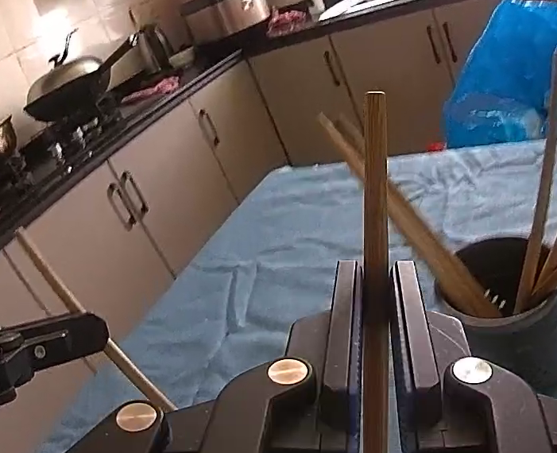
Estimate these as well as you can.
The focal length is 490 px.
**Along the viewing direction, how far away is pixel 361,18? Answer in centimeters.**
about 146.2 cm

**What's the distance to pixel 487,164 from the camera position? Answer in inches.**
about 21.9 in

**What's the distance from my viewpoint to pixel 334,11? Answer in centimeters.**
about 162.9 cm

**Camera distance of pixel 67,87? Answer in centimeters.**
about 132.7 cm

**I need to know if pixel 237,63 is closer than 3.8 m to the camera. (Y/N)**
Y

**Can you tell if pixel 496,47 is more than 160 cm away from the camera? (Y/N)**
N

